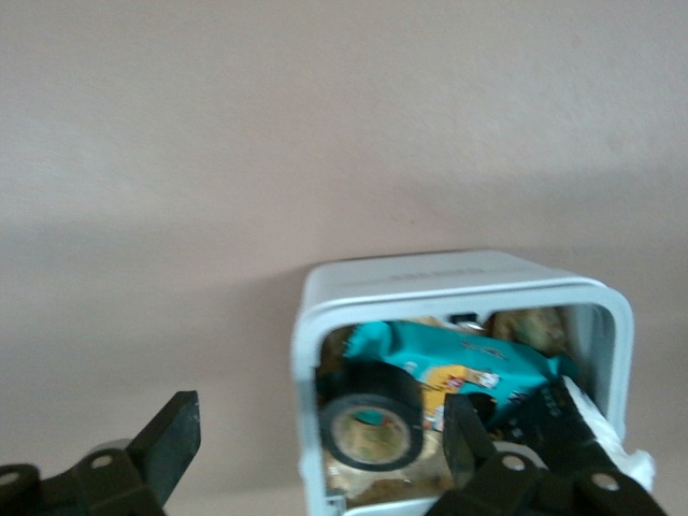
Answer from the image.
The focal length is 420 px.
Give the straight-line distance between the black tape roll and the tool tip. -> 26 millimetres
What planar nudge makes the fingers point straight at the small white box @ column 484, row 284? -> 69 millimetres right / 51 millimetres up
How far away along the pointing direction is the small white box from the gripper fingertips? -> 20 millimetres
